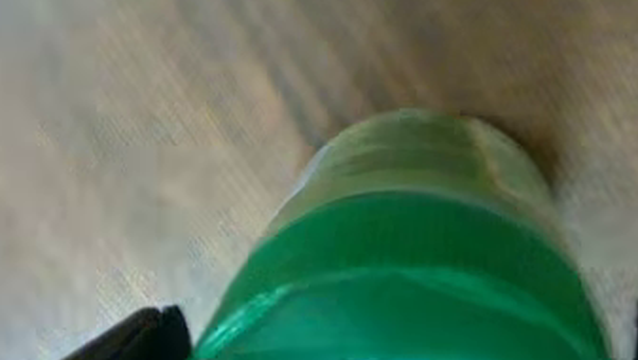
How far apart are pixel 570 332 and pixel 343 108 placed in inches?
3.60

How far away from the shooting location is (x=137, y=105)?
16.8 centimetres

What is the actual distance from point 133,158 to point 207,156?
2.1 cm

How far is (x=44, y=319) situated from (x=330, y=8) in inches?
5.03

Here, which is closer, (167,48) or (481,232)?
(481,232)

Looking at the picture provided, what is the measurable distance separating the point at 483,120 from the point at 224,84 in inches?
2.65

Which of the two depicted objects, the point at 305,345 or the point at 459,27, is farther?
the point at 459,27

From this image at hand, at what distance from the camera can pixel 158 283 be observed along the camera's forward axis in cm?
18.6

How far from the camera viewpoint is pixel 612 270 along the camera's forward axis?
158 mm

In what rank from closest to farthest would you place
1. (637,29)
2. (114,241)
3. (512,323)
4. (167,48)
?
(512,323)
(637,29)
(167,48)
(114,241)

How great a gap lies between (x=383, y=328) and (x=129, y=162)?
0.113 metres

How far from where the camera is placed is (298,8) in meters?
0.151

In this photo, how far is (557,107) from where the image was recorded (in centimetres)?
14.7

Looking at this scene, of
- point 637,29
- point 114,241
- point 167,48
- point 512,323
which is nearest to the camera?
point 512,323

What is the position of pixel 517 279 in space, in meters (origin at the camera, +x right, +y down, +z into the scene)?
(0.027, 0.014, 0.083)

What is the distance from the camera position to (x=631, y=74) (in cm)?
14.0

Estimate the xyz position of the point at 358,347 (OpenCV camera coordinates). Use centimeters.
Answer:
(0.5, 2.2, 8.2)

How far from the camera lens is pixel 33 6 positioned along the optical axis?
6.47 inches

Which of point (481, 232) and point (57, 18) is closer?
point (481, 232)

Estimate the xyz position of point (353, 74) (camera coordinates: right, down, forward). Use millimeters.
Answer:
(9, -27, 154)

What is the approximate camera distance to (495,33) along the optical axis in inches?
5.65

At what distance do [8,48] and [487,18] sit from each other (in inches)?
4.93

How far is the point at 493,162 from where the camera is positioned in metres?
0.133
